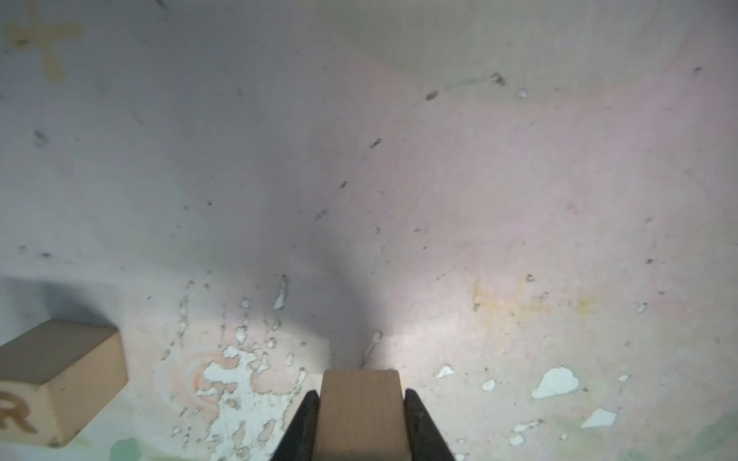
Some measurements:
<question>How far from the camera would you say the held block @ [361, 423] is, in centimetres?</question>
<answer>Looks like 7.7 cm.</answer>
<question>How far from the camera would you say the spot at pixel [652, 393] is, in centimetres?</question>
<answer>Looks like 12.1 cm.</answer>
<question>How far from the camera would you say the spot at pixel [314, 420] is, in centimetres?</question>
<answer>Looks like 7.9 cm.</answer>
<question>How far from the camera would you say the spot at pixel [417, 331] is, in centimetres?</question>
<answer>Looks like 11.0 cm.</answer>
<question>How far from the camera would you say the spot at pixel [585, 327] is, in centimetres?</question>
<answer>Looks like 10.9 cm.</answer>
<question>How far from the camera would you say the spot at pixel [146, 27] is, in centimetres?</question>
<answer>Looks like 7.6 cm.</answer>
